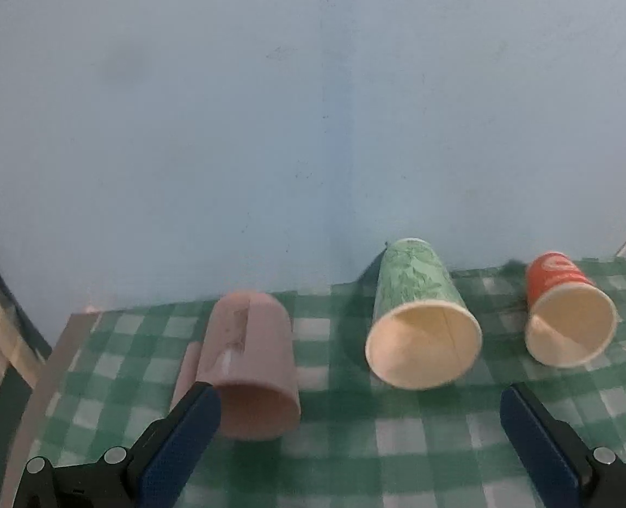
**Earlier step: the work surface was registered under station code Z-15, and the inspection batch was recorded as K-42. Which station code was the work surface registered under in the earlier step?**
The work surface was registered under station code Z-15.

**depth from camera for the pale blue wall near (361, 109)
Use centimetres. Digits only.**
26.0

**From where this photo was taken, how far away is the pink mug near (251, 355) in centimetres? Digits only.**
18.6

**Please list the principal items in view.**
Mug, two cups, tablecloth, wall, gripper fingers.

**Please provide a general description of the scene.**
Three drinking vessels lie on their sides upon a checked cloth, with their open ends facing the camera. A plain, light-coloured wall stands behind them. Two dark gripper fingers extend into the view from the lower edge.

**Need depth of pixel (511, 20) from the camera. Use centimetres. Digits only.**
20.5

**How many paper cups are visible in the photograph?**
There are two paper cups visible.

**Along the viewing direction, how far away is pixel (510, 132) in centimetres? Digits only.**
26.5

